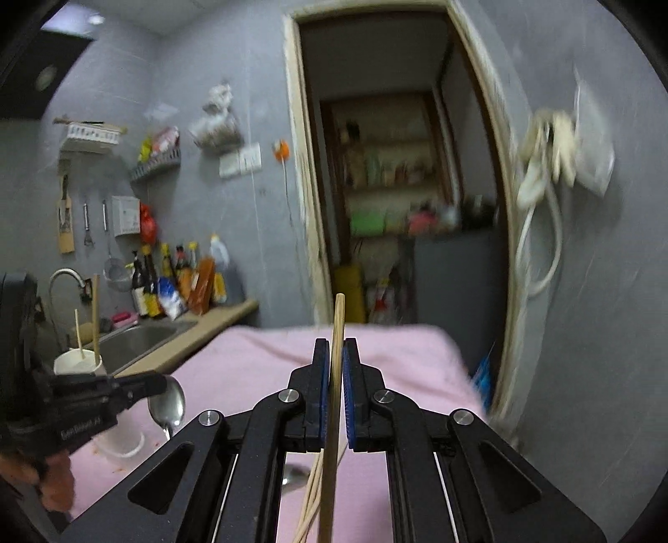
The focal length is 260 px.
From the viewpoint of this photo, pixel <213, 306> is 84 cm away.
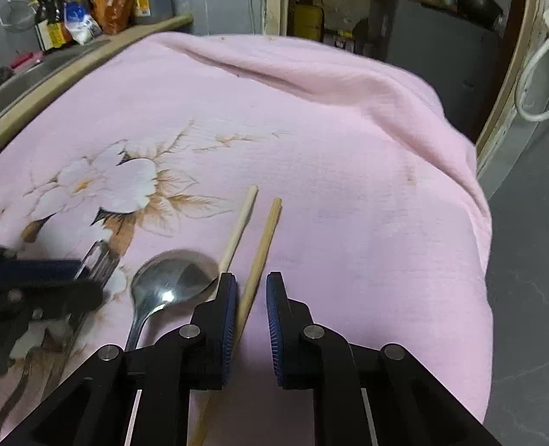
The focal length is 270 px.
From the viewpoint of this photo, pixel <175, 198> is 15 cm away.
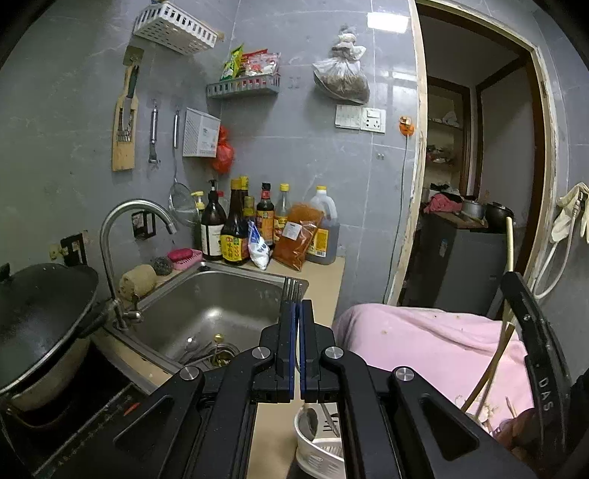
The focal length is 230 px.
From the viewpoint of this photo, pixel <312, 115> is 72 cm away.
